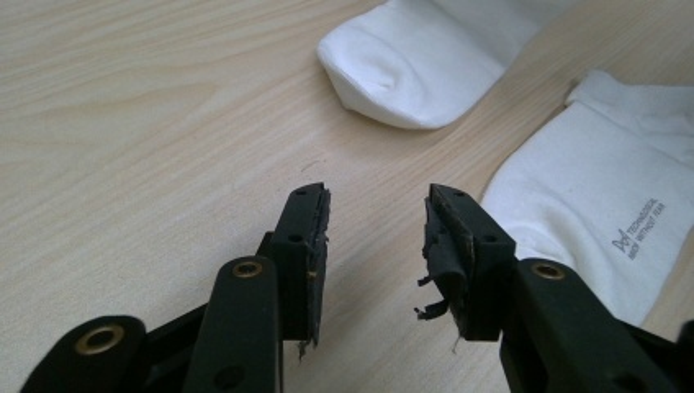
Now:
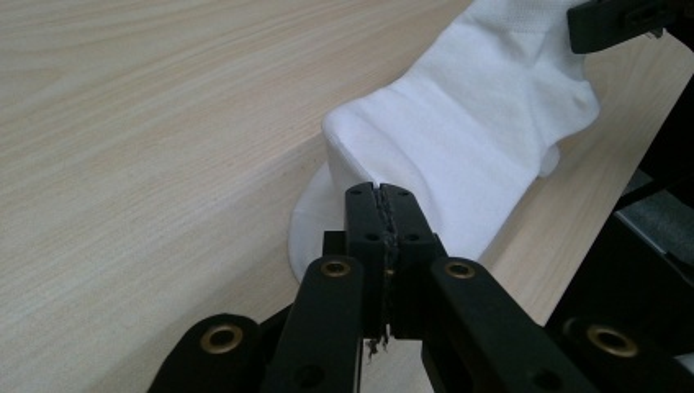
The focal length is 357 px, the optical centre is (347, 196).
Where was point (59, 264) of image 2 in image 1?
hidden
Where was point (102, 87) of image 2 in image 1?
[253, 101]
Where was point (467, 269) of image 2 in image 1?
on the gripper
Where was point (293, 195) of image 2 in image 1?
hidden
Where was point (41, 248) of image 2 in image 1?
hidden
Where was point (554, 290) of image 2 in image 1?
out of view
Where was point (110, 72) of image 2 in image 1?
[258, 85]
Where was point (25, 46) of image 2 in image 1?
[178, 62]
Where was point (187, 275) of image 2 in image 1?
[373, 311]
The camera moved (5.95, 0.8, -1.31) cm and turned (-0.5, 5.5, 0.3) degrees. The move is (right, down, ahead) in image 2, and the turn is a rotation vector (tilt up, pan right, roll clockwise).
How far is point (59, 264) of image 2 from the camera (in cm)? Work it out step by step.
In image 1: hidden, so can't triangulate
Depth ≈ 12.8 cm
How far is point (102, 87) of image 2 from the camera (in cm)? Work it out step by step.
In image 1: (253, 101)
Lens distortion: small
With the camera's turn undone = (253, 101) rotated by (0.5, -5.5, -0.3) degrees = (214, 95)
Disparity in x = 214 − 102 = 112 px
Pixels from centre = 214 − 347 = -133 px
Depth = (focal length × move right − pixels from centre × move ahead) / disparity = (357 × 5.95 − (-133) × (-1.31)) / 112 = (2124.15 − 174.23) / 112 = 1949.92 / 112 = 17.4 cm
